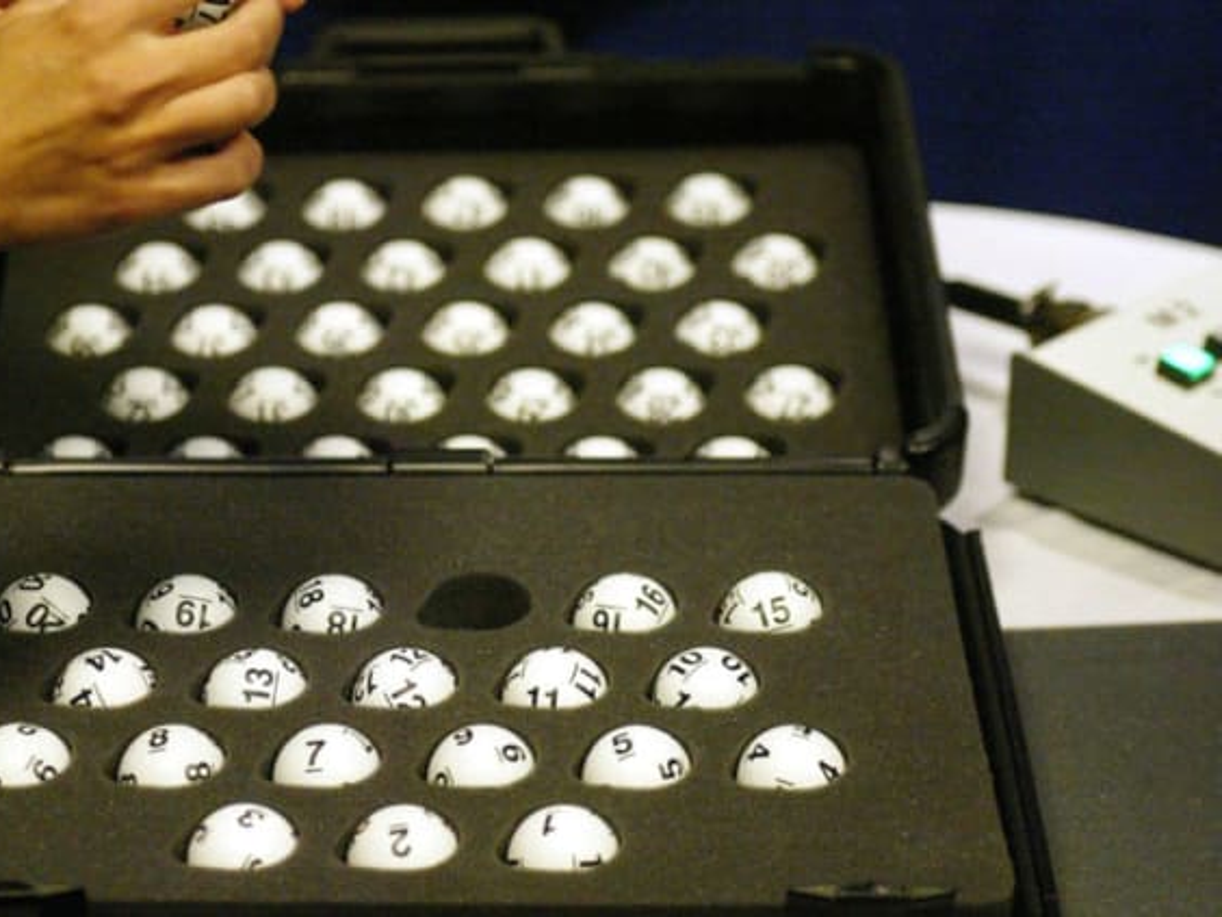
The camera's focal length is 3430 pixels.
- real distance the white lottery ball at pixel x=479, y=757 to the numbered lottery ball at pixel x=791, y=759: 0.1 m
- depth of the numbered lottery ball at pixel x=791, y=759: 1.2 m
